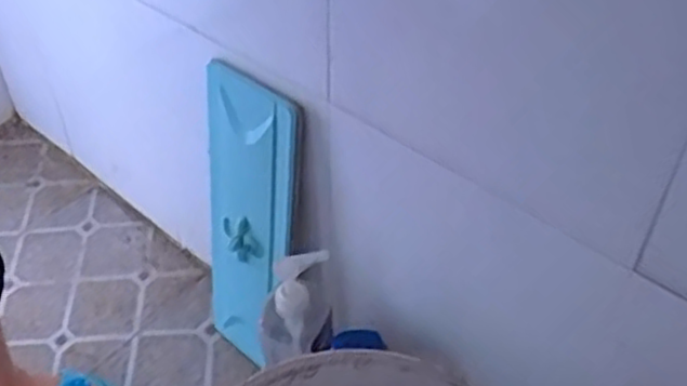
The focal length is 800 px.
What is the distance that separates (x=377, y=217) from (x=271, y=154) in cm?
12.9

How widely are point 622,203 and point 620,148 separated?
4.3cm

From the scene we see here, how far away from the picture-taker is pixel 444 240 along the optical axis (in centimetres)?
75.8

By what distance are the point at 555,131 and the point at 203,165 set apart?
1.606 ft

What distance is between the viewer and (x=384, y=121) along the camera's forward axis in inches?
28.58

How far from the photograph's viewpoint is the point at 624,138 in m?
0.583

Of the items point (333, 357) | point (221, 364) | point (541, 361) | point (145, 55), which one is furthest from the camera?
point (221, 364)

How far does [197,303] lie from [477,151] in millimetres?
569

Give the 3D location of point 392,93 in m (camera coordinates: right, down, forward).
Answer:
(0.040, -0.087, 0.711)

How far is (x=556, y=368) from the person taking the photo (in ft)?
2.473

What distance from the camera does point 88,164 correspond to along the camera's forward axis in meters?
1.271

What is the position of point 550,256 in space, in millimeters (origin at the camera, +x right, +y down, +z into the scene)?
(166, 52, 675)

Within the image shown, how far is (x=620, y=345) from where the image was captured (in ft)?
2.236

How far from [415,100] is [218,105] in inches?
9.55

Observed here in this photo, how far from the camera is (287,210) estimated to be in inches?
33.92

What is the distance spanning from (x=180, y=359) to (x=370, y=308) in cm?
31.7

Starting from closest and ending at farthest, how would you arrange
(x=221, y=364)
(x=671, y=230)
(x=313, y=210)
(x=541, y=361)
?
(x=671, y=230)
(x=541, y=361)
(x=313, y=210)
(x=221, y=364)

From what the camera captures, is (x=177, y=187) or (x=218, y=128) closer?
(x=218, y=128)

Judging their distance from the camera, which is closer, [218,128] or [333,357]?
[333,357]

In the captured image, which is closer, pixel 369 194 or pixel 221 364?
pixel 369 194

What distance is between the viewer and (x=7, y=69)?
4.242ft

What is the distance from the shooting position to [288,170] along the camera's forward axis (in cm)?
82.8

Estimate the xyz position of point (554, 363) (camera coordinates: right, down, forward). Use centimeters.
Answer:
(19.0, 15.7, 75.5)
